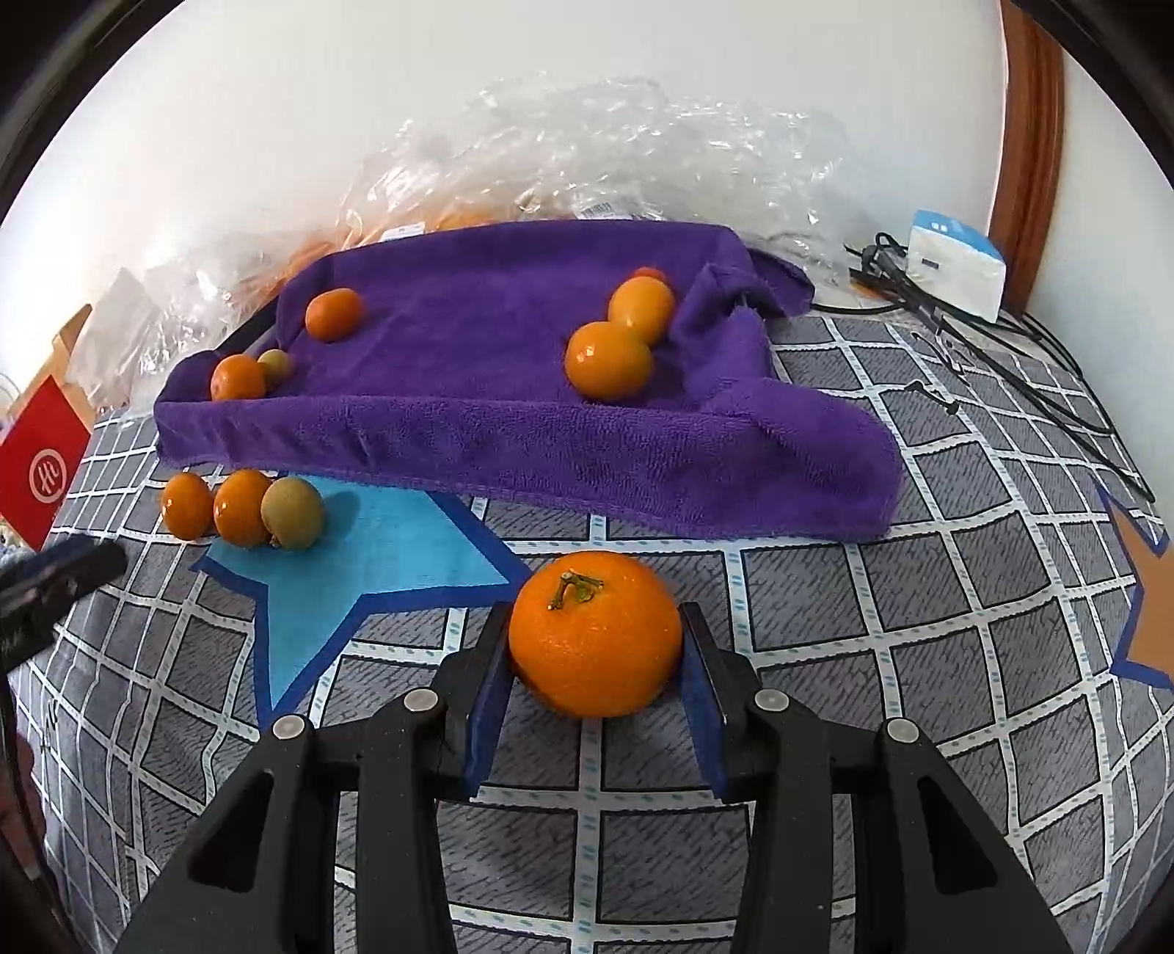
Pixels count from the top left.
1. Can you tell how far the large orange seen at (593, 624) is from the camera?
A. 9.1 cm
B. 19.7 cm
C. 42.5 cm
A.
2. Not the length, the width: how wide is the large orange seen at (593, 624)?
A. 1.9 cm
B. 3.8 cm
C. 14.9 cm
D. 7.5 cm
B.
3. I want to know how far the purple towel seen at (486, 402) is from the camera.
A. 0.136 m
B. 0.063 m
A.
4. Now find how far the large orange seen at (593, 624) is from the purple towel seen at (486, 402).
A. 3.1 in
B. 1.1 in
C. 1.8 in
A.
